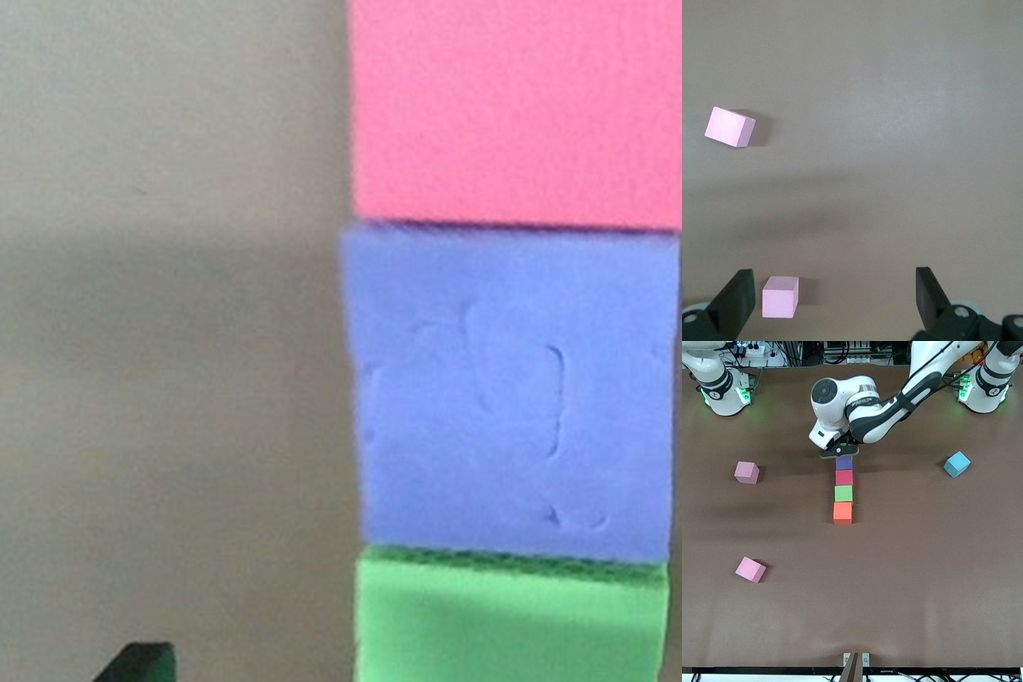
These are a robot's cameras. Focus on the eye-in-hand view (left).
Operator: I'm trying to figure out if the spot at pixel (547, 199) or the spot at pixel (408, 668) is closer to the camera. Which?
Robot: the spot at pixel (547, 199)
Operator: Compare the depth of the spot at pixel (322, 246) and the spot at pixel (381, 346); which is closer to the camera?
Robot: the spot at pixel (381, 346)
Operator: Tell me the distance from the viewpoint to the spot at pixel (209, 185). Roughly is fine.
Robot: 23 cm
